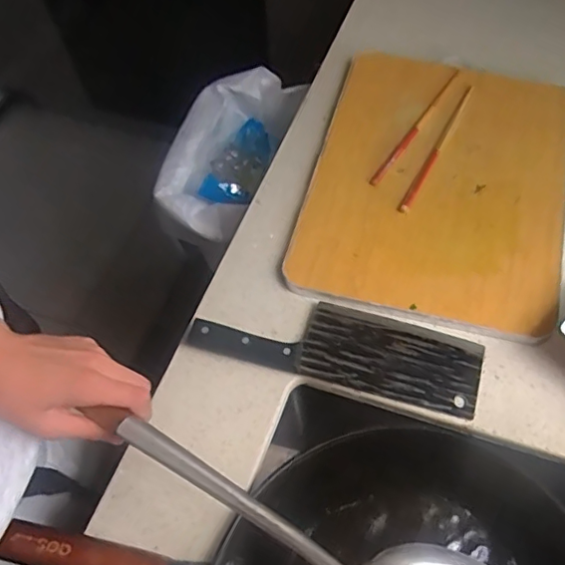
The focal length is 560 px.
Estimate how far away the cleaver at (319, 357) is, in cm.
57.6
